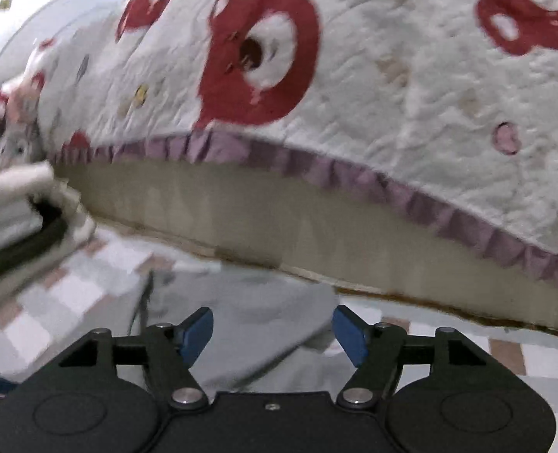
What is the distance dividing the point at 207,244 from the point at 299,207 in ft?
0.71

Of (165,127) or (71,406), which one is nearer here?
(71,406)

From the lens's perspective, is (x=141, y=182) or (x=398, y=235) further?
(x=141, y=182)

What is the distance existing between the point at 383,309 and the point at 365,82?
0.32 metres

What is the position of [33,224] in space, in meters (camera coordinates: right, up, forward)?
(-0.498, 0.014, 0.427)

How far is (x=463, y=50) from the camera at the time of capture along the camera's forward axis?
9.32 inches

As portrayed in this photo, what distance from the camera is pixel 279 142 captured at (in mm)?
383

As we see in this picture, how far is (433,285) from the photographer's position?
391 mm

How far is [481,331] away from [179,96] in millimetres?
614

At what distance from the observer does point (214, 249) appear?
54.8 centimetres

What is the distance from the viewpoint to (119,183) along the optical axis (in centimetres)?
60.0

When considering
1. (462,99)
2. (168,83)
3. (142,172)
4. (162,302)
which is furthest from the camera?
(142,172)

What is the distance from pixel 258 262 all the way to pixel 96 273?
1.060 feet

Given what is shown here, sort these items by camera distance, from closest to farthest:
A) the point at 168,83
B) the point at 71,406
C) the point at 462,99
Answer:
the point at 71,406 < the point at 462,99 < the point at 168,83

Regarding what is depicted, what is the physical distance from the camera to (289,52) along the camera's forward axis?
1.098 feet

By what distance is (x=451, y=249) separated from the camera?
0.35 metres

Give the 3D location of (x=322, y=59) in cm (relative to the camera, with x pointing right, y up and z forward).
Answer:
(5.7, 21.6, 32.3)

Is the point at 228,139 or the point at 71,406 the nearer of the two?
the point at 71,406

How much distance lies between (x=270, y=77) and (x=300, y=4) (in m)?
0.12

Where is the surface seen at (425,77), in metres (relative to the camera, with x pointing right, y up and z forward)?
(0.174, 0.180, 0.276)

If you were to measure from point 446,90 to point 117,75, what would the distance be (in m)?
0.58

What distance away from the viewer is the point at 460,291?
37.2cm

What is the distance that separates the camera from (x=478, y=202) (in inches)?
11.61
